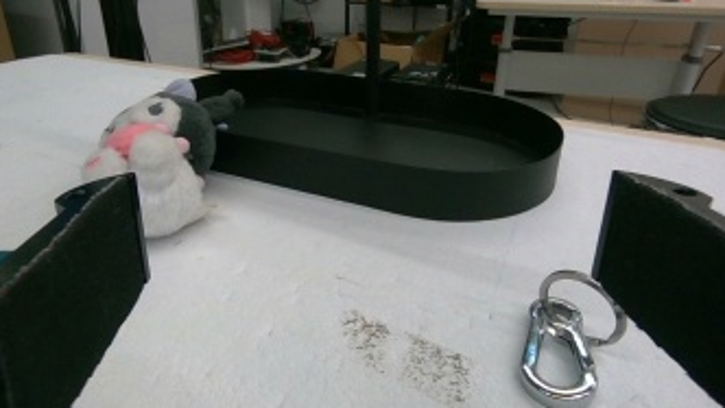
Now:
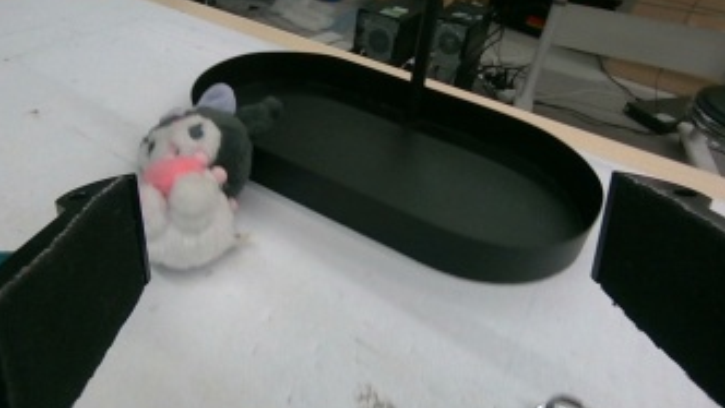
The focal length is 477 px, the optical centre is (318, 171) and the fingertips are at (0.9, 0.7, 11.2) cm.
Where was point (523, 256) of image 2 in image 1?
[495, 183]
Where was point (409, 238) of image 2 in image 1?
[380, 190]
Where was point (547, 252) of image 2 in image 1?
[518, 175]
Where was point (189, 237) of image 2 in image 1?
[152, 195]
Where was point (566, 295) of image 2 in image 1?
[547, 222]
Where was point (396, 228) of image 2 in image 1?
[366, 180]
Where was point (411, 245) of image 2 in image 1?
[383, 197]
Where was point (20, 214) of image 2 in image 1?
out of view
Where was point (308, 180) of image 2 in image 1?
[274, 152]
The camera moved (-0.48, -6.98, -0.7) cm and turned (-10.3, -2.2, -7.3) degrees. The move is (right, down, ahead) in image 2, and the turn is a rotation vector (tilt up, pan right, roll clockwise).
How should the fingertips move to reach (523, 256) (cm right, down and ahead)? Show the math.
Same point in image 1: (495, 183)
Lens distortion: small
Corrected for the turn = (495, 183) rotated by (10.3, 2.2, 7.3) degrees = (520, 121)
Disparity in y = 121 − 256 = -135 px
Pixels from centre = 121 − 171 = -50 px
Depth = (focal length × move down − pixels from centre × move ahead) / disparity = (477 × (-6.98) − (-50) × (-0.7)) / (-135) = (-3329.46 − 35) / (-135) = -3364.46 / (-135) = 24.9 cm
Right of the camera = (x − centre x) × depth / focal length = (523 − 318) × 24.9 / 477 = 10.7 cm
Down from the camera = (y − centre y) × depth / focal length = (256 − 171) × 24.9 / 477 = 4.4 cm
From the fingertips = (right, down, depth) − fingertips = (10.7, 4.4, 24.9) − (0.9, 0.7, 11.2) = (9.8, 3.7, 13.7) cm
Between the fingers? no
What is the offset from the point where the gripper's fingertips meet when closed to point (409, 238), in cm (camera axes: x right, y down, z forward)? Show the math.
Same point in image 1: (380, 190)
Lens distortion: small
Corrected for the turn = (380, 190) rotated by (10.3, 2.2, 7.3) degrees = (402, 113)
Disparity in y = 113 − 238 = -125 px
Pixels from centre = 113 − 171 = -58 px
Depth = (focal length × move down − pixels from centre × move ahead) / disparity = (477 × (-6.98) − (-58) × (-0.7)) / (-125) = (-3329.46 − 40.6) / (-125) = -3370.06 / (-125) = 27.0 cm
Right of the camera = (x − centre x) × depth / focal length = (409 − 318) × 27.0 / 477 = 5.2 cm
Down from the camera = (y − centre y) × depth / focal length = (238 − 171) × 27.0 / 477 = 3.8 cm
From the fingertips = (right, down, depth) − fingertips = (5.2, 3.8, 27.0) − (0.9, 0.7, 11.2) = (4.3, 3.1, 15.8) cm
Between the fingers? no
